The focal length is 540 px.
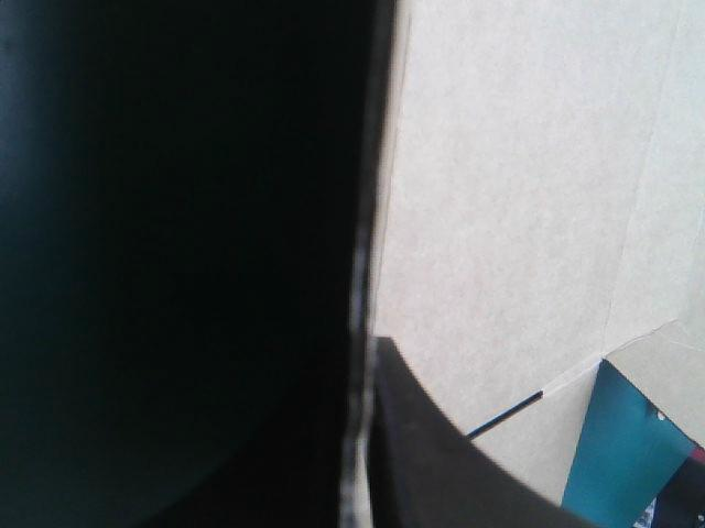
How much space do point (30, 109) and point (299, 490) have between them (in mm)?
75

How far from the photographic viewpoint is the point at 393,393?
91 mm

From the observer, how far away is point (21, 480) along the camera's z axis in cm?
10.9

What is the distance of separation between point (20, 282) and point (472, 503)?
84mm

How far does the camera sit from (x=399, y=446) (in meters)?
0.08

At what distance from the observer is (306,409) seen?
0.09 meters

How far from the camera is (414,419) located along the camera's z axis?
0.274 ft

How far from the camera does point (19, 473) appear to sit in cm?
10.8

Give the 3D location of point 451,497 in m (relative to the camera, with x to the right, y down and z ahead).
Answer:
(0.012, 0.030, 0.063)

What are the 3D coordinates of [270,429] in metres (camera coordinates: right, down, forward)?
(-0.012, 0.029, 0.082)

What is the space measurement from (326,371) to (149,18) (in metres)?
0.07

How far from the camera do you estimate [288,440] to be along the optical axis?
7.8 cm

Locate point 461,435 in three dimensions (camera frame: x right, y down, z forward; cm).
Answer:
(1.6, 2.9, 8.0)

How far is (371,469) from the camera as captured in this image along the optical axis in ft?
0.33

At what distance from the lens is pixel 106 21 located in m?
0.10
